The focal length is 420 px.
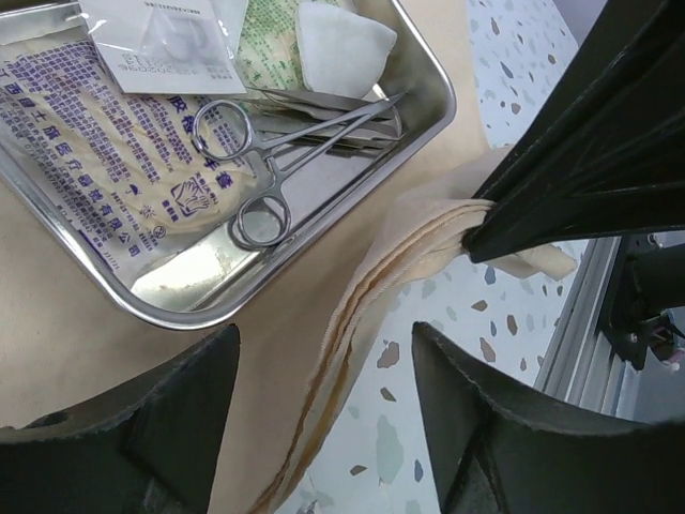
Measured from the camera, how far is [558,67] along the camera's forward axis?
50.8 cm

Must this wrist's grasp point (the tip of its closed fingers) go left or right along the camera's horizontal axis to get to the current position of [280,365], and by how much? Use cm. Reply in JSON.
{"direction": "left", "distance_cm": 2.5}

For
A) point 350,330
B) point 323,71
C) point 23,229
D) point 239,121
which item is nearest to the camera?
point 350,330

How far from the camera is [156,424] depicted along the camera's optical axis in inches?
3.16

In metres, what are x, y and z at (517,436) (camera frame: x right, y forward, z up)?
(0.025, 0.063, -0.027)

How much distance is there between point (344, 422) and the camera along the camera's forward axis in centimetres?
21.4

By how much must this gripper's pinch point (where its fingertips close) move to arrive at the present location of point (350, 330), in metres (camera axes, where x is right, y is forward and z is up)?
(0.008, -0.020, 0.003)

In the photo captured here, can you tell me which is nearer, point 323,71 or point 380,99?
point 323,71

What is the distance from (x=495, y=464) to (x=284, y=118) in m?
0.20

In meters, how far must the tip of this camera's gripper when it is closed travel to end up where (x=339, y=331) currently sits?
0.02

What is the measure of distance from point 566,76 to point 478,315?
20.9cm

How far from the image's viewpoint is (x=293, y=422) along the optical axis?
0.20m

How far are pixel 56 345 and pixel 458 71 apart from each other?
357mm

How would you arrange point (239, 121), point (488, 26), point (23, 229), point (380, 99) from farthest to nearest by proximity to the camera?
1. point (488, 26)
2. point (380, 99)
3. point (239, 121)
4. point (23, 229)

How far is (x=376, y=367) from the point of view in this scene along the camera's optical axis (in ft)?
0.77

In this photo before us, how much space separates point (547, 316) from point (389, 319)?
6.93 inches

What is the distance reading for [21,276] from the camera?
15.1 cm

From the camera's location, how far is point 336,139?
9.61 inches

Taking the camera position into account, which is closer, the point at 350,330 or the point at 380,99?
the point at 350,330

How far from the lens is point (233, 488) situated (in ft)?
0.57

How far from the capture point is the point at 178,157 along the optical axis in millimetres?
175

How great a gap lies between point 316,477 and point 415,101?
0.24 metres

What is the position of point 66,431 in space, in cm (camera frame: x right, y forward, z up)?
(-4.5, 6.5, -2.7)

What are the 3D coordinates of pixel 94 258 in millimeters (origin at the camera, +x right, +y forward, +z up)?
(-79, 128, 1)

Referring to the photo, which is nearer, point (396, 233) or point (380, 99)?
point (396, 233)

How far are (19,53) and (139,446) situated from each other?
0.15m

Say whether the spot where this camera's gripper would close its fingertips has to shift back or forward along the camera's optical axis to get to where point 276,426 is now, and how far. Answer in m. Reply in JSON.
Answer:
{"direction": "forward", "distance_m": 0.044}
